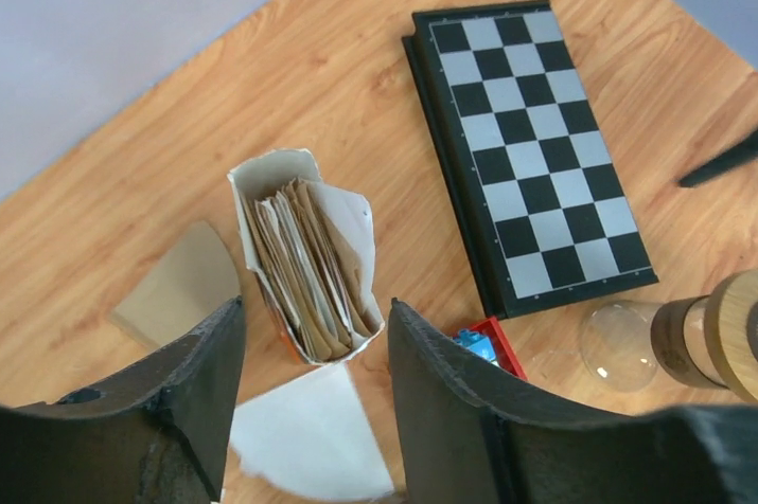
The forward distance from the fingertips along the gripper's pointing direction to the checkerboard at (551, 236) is 19.8 cm.
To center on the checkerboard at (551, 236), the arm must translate right.
